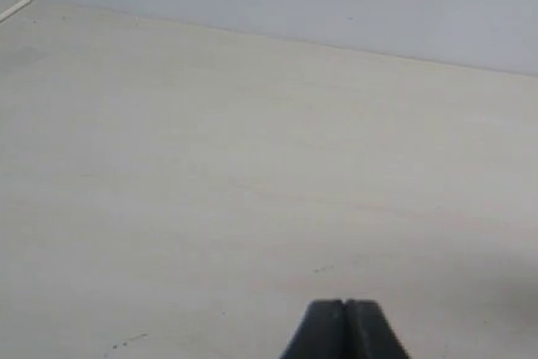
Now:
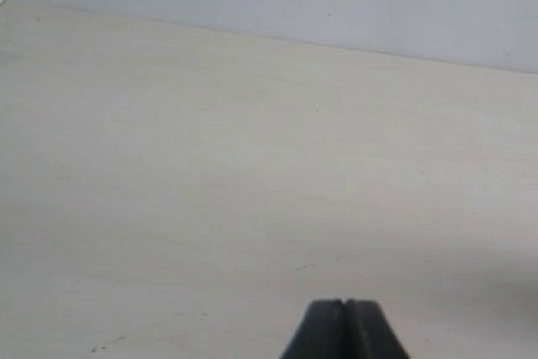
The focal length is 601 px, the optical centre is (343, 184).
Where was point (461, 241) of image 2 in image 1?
[479, 247]
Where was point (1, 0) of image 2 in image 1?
[28, 0]
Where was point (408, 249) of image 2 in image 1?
[426, 254]
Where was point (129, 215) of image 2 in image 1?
[149, 213]
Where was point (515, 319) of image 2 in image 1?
[533, 327]
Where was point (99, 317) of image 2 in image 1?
[119, 315]
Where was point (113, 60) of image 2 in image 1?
[136, 60]
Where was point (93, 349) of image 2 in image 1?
[113, 346]
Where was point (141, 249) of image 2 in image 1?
[161, 248]
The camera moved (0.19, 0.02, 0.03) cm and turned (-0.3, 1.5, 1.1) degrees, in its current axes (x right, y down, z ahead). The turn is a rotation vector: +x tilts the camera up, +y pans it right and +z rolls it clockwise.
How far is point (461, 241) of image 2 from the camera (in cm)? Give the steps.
Same point in image 1: (479, 247)
Lens distortion: small
Without the rotation = (479, 247) rotated by (0.3, -1.5, -1.1) degrees = (464, 241)
Parallax in x = 464 - 461 = 3 px, too small to triangulate
Estimated depth ≈ 41.0 cm
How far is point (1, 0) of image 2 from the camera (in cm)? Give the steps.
Same point in image 1: (28, 0)
Lens distortion: small
Without the rotation = (28, 0) rotated by (0.3, -1.5, -1.1) degrees = (4, 0)
Parallax in x = 4 - 1 = 3 px, too small to triangulate
Estimated depth ≈ 66.1 cm
